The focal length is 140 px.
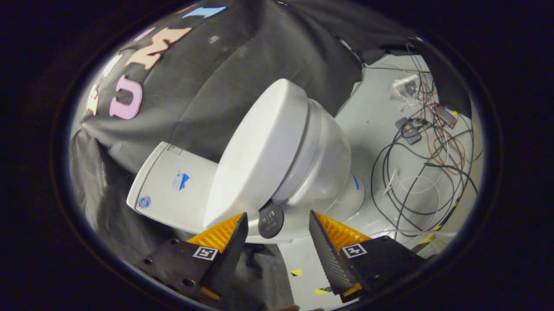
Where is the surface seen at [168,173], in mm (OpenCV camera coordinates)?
(-374, 47, 362)

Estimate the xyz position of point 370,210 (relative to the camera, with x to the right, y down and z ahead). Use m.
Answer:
(0.243, 0.153, 0.308)

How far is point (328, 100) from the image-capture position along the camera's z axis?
2.144 ft

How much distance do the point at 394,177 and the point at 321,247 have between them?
0.340 meters

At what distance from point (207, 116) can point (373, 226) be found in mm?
782

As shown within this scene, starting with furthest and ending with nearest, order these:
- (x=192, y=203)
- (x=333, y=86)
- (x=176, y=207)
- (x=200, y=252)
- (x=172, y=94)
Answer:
(x=333, y=86), (x=172, y=94), (x=192, y=203), (x=176, y=207), (x=200, y=252)

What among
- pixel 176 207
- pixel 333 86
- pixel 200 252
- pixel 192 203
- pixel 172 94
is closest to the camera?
pixel 200 252

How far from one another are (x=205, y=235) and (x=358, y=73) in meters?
0.963

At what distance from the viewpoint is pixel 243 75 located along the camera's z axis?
1.653ft

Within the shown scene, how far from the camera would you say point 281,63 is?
1.657 ft

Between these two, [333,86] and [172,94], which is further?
[333,86]

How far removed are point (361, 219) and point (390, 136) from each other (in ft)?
1.007

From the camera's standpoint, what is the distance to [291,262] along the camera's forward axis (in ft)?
1.378

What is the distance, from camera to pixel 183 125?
0.552 metres

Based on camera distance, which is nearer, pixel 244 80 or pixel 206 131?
pixel 244 80

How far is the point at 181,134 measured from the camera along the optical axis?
57.2 cm

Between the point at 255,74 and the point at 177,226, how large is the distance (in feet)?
2.392

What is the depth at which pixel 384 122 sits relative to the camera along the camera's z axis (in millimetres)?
384

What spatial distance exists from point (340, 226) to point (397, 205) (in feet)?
0.930

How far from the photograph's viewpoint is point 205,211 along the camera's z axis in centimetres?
37.7

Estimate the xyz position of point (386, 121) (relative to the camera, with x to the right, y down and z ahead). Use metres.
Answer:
(0.373, -0.163, 0.381)

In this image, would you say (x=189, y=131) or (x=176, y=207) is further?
(x=189, y=131)

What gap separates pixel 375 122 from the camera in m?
0.419
